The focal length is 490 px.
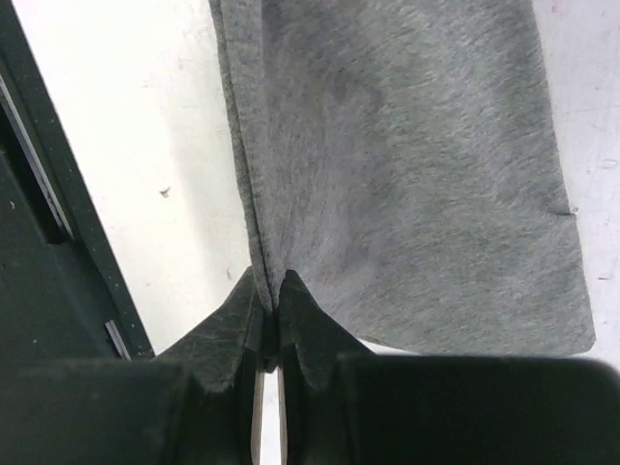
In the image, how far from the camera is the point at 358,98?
0.569 feet

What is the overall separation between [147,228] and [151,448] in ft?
0.66

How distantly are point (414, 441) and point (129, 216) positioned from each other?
212 mm

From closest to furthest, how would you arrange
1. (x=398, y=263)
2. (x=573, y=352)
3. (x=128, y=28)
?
(x=128, y=28)
(x=398, y=263)
(x=573, y=352)

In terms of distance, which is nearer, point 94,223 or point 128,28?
point 128,28

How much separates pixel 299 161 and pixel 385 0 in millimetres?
61

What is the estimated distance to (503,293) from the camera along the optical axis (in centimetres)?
21.0

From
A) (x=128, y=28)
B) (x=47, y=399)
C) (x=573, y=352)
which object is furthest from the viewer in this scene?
(x=573, y=352)

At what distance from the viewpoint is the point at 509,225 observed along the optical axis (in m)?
0.20

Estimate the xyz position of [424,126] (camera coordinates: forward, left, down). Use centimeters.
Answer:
(17.9, -4.2, -3.9)

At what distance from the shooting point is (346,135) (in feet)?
0.58

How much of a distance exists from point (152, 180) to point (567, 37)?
16.8 centimetres

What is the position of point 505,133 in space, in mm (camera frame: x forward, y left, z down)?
(181, -72, -37)

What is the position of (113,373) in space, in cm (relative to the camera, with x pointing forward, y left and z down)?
(3.2, 1.3, 1.0)

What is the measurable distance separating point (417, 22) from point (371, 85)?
0.03m

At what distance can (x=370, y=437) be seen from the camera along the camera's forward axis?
0.113 ft

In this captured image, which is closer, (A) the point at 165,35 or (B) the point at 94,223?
(A) the point at 165,35

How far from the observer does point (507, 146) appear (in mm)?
184

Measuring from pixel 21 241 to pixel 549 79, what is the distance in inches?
9.70

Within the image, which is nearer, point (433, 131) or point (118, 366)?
point (118, 366)

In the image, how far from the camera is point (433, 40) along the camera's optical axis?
16.5cm

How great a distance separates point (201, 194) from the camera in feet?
0.69

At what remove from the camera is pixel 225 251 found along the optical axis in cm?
22.6
